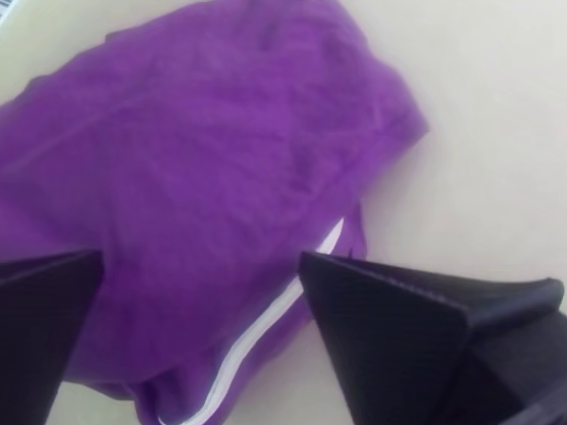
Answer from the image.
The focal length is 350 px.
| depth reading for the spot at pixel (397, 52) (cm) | 18 |
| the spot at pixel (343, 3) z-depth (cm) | 19 |
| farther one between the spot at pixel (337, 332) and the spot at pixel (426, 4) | spot at pixel (426, 4) |
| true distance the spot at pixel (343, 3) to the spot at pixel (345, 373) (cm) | 20 |
